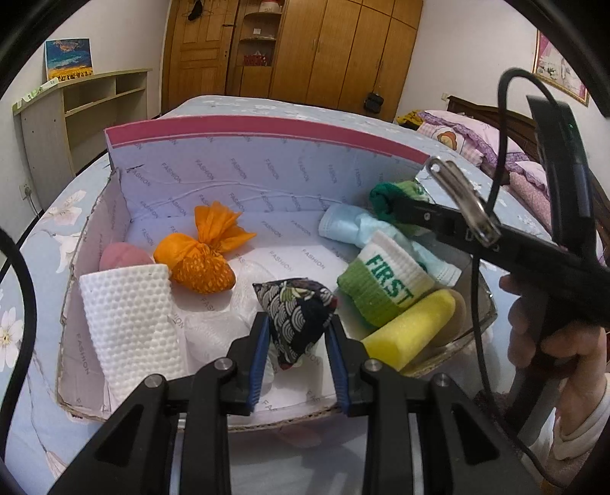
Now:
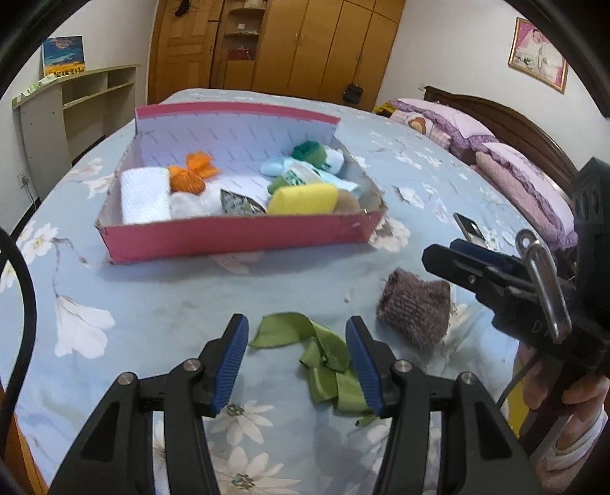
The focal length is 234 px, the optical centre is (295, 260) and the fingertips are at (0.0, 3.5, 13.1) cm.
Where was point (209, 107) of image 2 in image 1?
[232, 126]
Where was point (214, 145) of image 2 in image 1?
[240, 186]
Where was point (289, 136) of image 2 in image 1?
[357, 176]
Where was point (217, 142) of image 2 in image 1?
[246, 182]
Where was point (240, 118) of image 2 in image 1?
[287, 147]
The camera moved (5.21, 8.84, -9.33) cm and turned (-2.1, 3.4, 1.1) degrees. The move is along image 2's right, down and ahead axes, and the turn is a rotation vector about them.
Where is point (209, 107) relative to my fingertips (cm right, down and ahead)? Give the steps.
Match in image 1: (232, 126)
Lens distortion: too large to triangulate
Depth by eye: about 22.3 cm
Right of the camera: about -10.3 cm
Down from the camera: about -18.4 cm
Offset = (right, down, depth) - fingertips = (-10.3, -18.4, 22.3) - (0.0, 3.5, 13.1) = (-10.3, -21.9, 9.2) cm
Would the fingertips close on that exact spot? no
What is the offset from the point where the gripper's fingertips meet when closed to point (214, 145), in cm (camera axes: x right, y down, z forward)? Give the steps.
Match in image 1: (240, 186)
Lens distortion: too large to triangulate
Depth by eye: about 27.2 cm
Right of the camera: about -10.9 cm
Down from the camera: about -15.4 cm
Offset = (right, down, depth) - fingertips = (-10.9, -15.4, 27.2) - (0.0, 3.5, 13.1) = (-10.9, -18.9, 14.1) cm
Would the fingertips close on that exact spot? no
